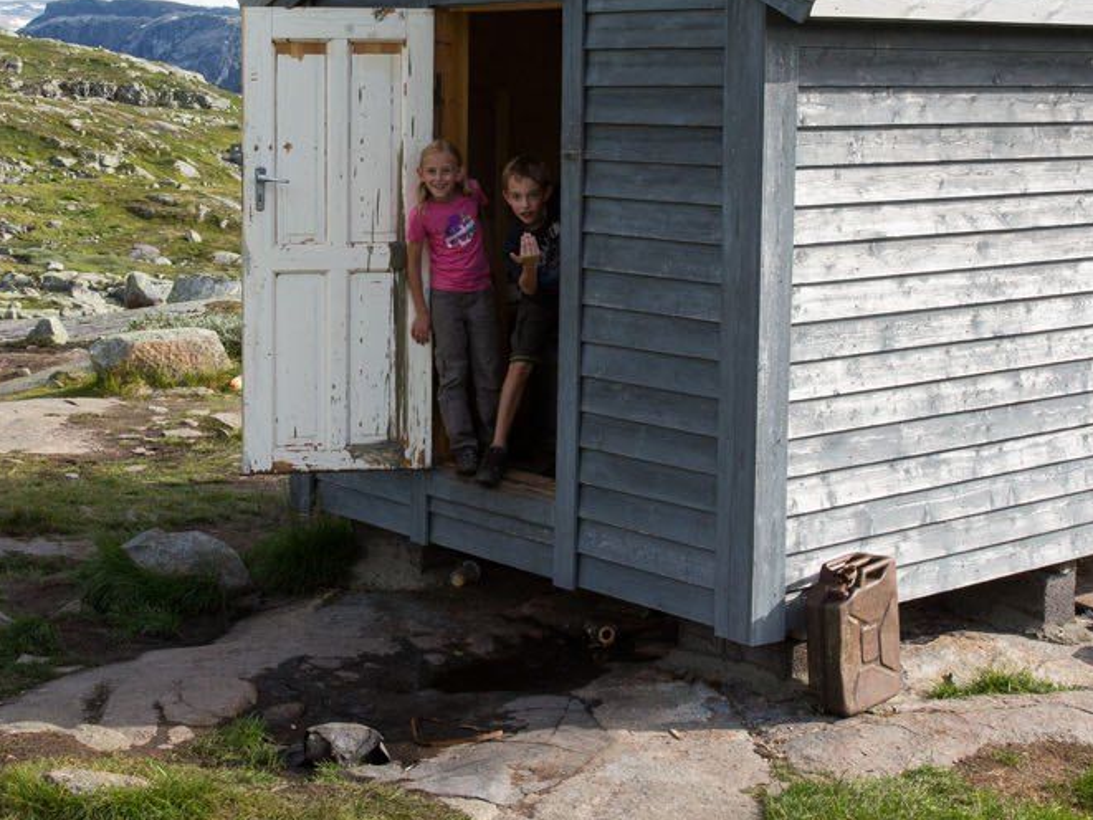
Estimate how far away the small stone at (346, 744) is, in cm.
637.1
